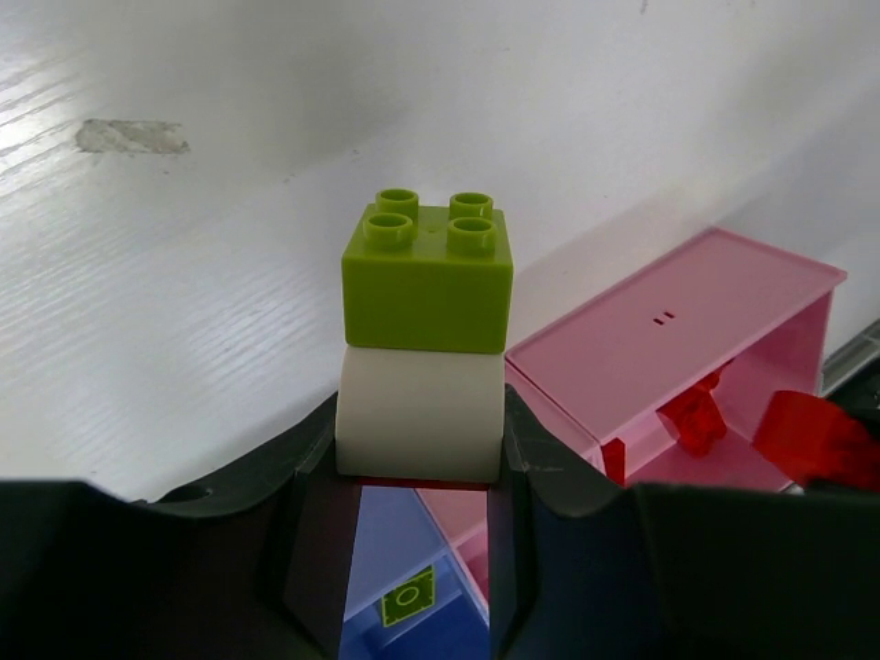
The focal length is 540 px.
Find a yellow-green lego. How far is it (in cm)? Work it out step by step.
Pixel: (426, 268)
Edges: (342, 267), (511, 274)
Span in the image = √((511 - 342)² + (274 - 267)²) = 169 px
Physical span ≈ 3.1 cm
Depth = focal length · physical span / span in the image = 540 · 3.1 / 169 = 9.9 cm
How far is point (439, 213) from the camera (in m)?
0.120
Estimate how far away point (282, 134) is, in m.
0.184
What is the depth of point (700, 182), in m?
0.288
